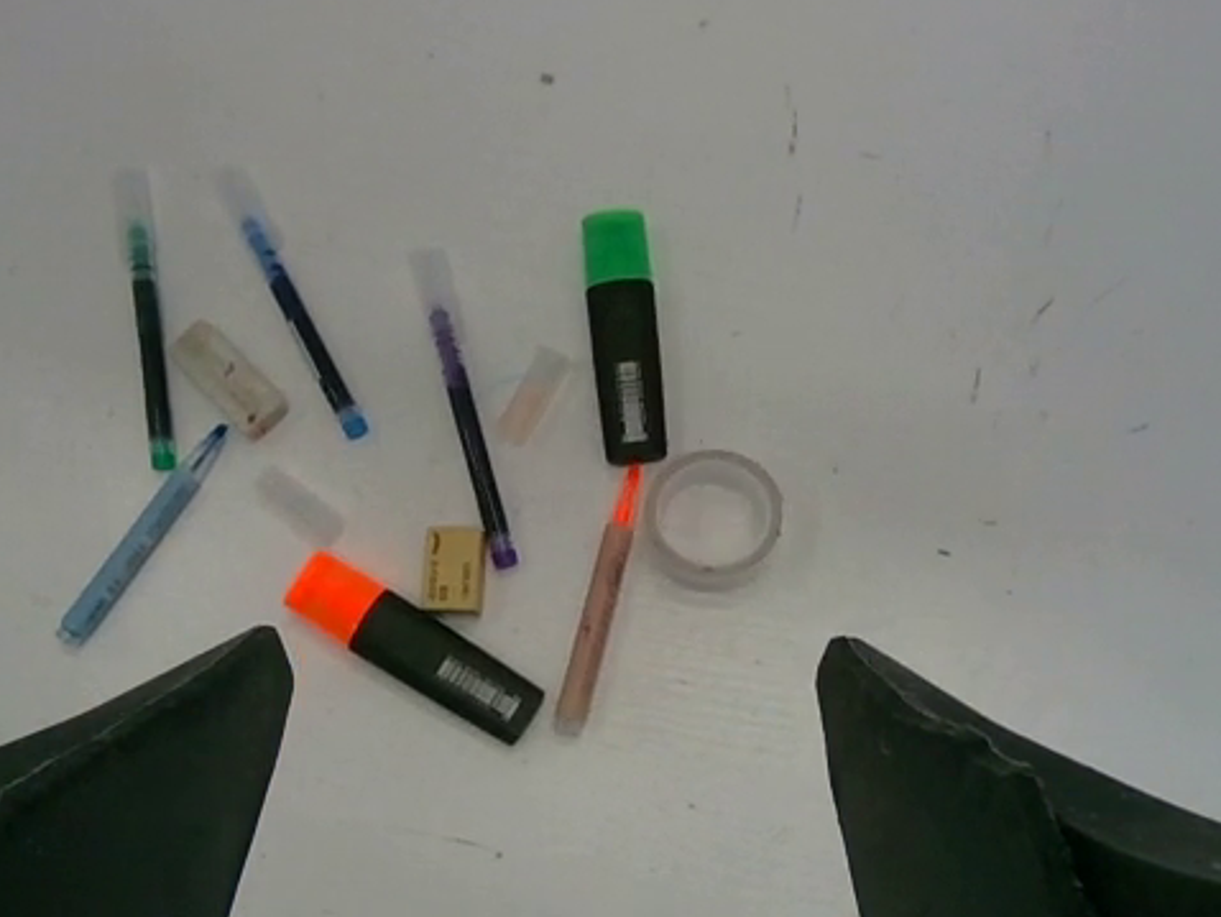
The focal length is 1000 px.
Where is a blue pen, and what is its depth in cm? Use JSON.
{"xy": [180, 486], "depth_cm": 40.4}
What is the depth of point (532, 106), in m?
0.439
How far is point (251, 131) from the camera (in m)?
0.448
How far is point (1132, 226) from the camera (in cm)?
40.4
